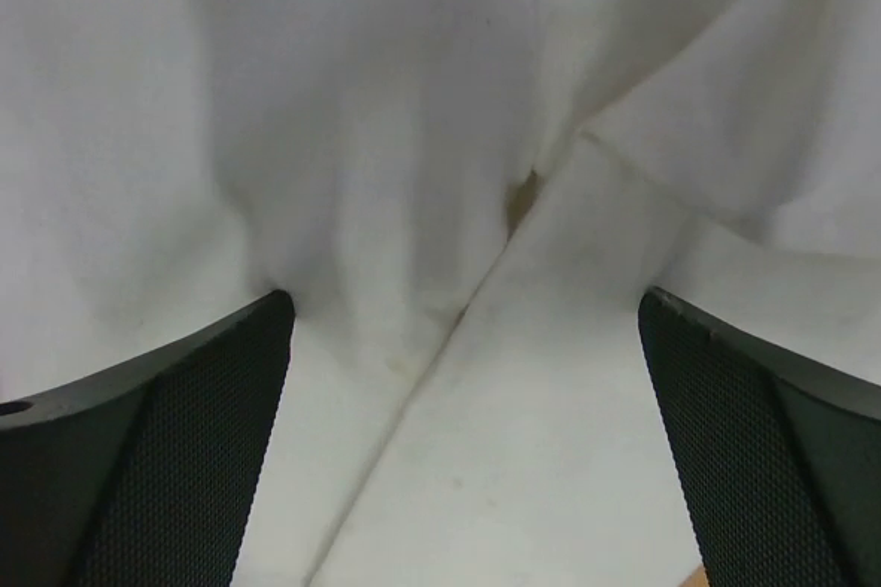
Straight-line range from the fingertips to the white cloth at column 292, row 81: 2.7 inches.
